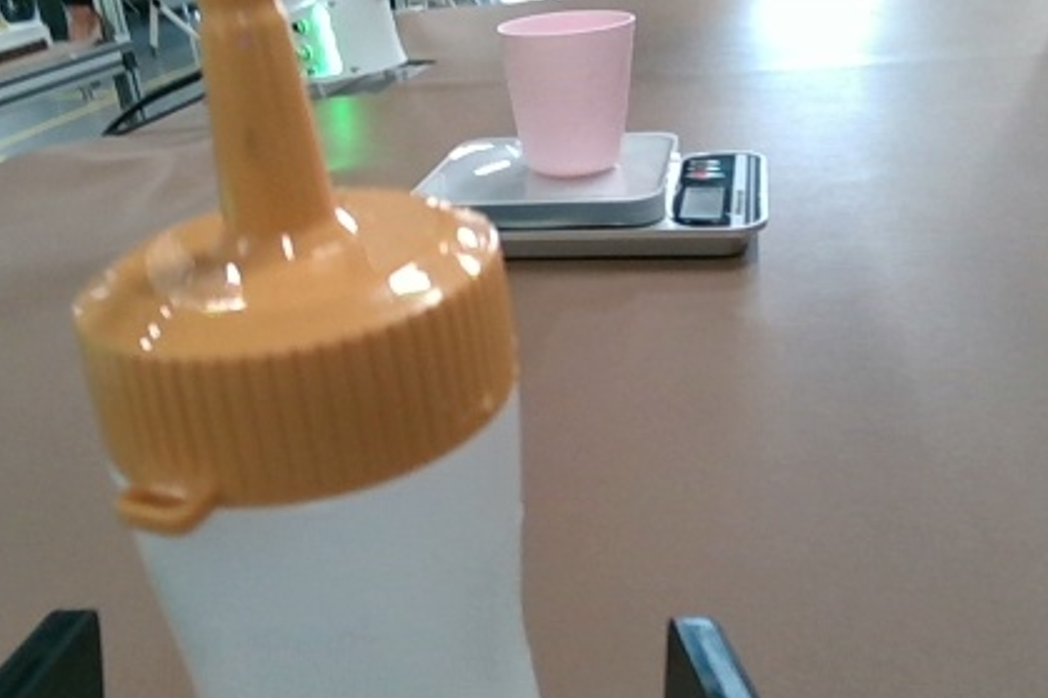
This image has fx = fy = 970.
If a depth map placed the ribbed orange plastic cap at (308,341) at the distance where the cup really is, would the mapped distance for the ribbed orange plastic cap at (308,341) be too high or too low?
too high
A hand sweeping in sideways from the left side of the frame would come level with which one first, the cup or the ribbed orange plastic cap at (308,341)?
the ribbed orange plastic cap
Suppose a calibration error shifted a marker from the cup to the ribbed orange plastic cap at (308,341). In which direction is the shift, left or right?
left
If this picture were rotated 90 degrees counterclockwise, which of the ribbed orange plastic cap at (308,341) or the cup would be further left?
the cup
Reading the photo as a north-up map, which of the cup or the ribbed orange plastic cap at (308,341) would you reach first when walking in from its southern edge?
the ribbed orange plastic cap
